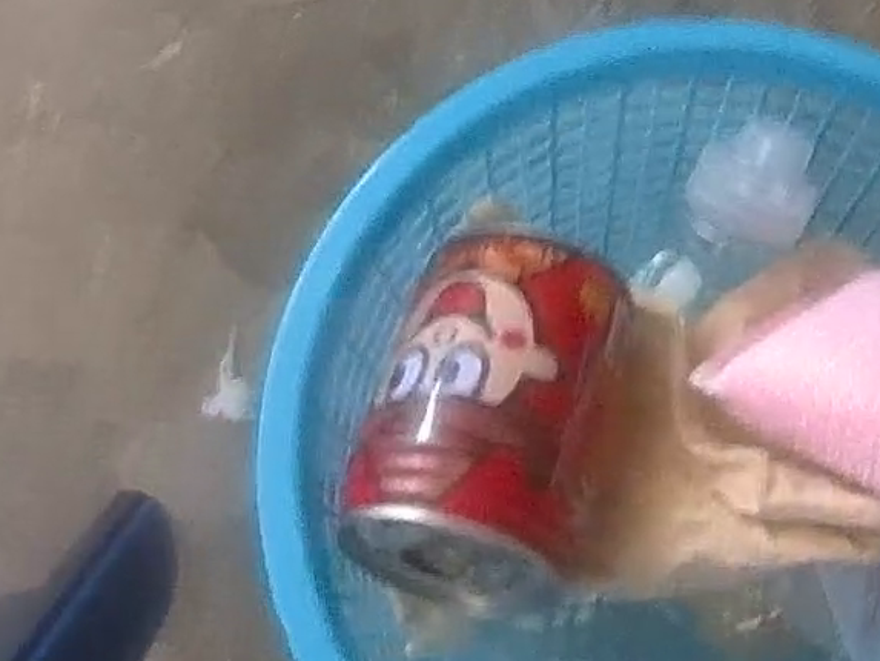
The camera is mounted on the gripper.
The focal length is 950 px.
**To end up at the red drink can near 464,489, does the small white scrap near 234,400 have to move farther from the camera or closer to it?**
closer

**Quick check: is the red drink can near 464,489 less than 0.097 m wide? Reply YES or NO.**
YES

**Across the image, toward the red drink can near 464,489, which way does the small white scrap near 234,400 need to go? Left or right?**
right

